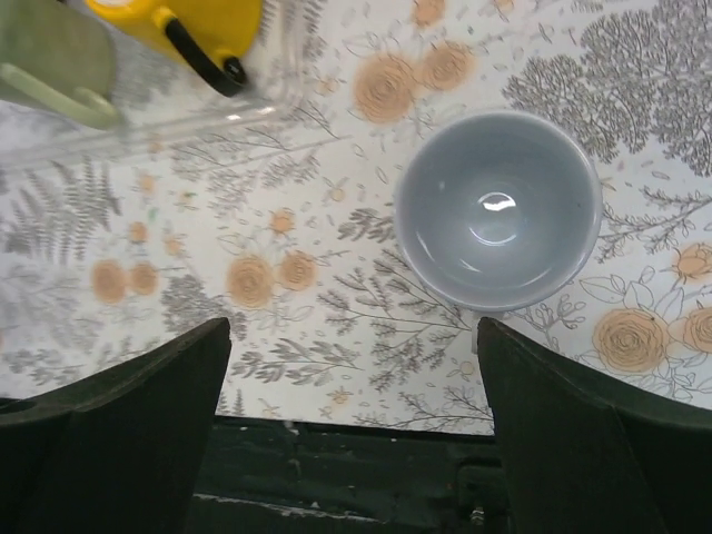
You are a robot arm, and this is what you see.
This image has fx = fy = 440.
**In an image editor, if I drag the gripper horizontally until it overlaps the yellow mug @ [206, 33], which direction, left or right, do I drag?**
Left.

**Quick one: tapping the black handle @ [228, 80] to move it nearer the pale green mug @ [58, 60]. left or right side, as seen in the image?**
Right.

**If the pale green mug @ [58, 60]'s image x-coordinate (increasing rightward) were mistakenly reported using the black handle @ [228, 80]'s, would the value be too small or too large?**
Too large.

**The yellow mug @ [206, 33] would linger in the frame longest under a pan in which direction, left or right?**
Left.

